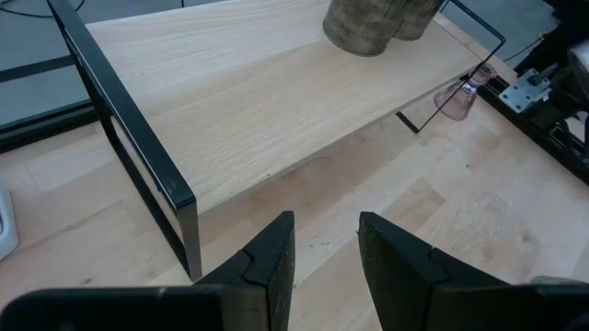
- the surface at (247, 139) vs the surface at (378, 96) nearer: the surface at (247, 139)
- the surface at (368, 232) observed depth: 9 centimetres
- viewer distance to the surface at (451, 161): 48 centimetres
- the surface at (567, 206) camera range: 49 centimetres
